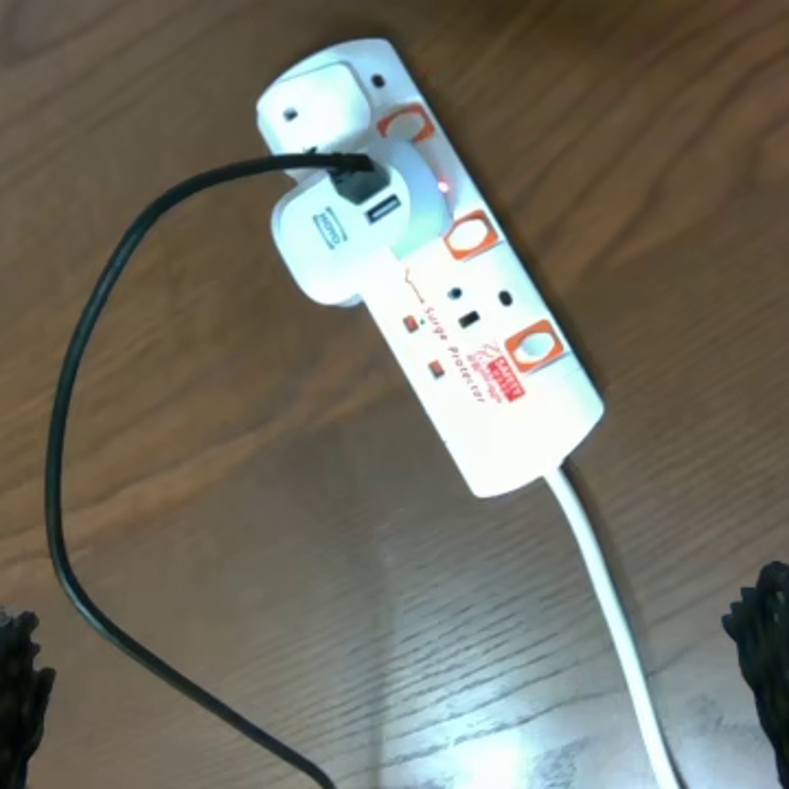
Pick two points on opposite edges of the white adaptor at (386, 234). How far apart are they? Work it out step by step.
Actual size ≈ 20.2 cm
Endpoints: (289, 71), (531, 478)
Apparent size = sqrt((531 - 289)^2 + (478 - 71)^2) = 474 px
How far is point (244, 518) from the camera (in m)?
0.353
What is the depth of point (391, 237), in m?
0.271
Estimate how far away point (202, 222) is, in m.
0.351
